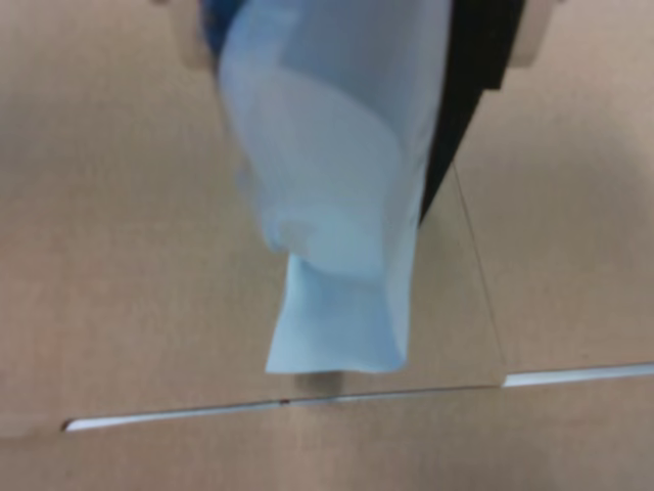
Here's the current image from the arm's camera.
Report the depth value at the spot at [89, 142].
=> Roughly 14.3 cm
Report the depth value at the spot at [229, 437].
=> Roughly 11.5 cm
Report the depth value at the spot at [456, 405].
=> Roughly 12.2 cm
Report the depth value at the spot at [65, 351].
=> Roughly 12.0 cm
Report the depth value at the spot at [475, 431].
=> Roughly 12.0 cm
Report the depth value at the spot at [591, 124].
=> Roughly 16.1 cm
